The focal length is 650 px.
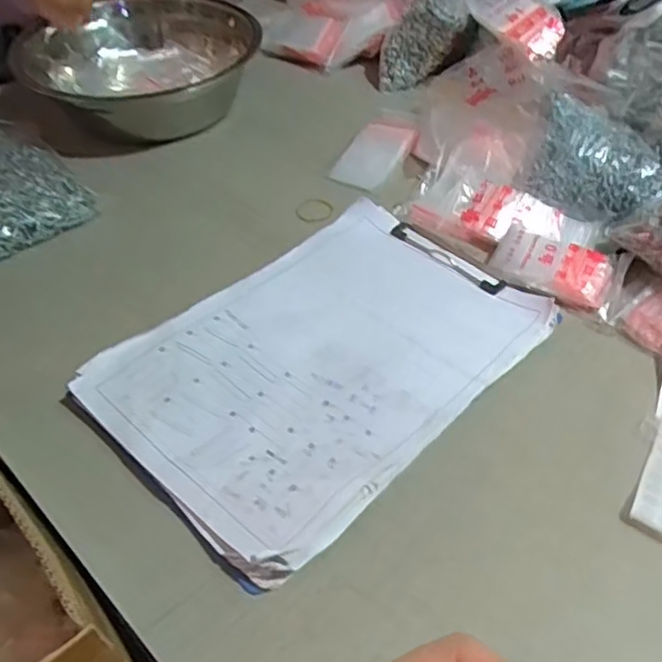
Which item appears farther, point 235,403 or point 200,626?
point 235,403

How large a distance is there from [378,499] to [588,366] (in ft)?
0.630

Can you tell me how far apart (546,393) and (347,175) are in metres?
0.293

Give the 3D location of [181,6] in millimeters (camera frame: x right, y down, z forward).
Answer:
(-155, -339, 721)

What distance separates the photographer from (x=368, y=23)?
0.770 m

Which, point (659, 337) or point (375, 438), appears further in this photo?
point (659, 337)

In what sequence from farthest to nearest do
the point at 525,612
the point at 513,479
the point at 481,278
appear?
the point at 481,278 → the point at 513,479 → the point at 525,612

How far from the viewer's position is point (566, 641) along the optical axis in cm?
33.9

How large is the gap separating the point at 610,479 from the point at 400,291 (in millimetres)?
210

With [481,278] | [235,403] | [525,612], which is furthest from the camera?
[481,278]

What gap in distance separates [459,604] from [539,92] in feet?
1.450

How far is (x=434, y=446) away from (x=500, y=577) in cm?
9.0

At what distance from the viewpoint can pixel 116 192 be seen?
625 mm

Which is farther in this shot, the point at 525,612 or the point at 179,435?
the point at 179,435

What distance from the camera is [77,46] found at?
0.721 metres

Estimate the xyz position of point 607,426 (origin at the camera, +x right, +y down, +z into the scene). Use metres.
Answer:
(0.189, 0.065, 0.429)

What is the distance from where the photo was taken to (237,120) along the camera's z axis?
27.72 inches

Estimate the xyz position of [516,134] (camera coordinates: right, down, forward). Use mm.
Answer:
(164, -173, 576)

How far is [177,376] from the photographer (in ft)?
1.510

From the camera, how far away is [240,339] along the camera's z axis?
0.487 metres

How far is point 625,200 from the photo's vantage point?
0.551m

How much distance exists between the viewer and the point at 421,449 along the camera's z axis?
414mm

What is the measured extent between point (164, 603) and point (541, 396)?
277 millimetres
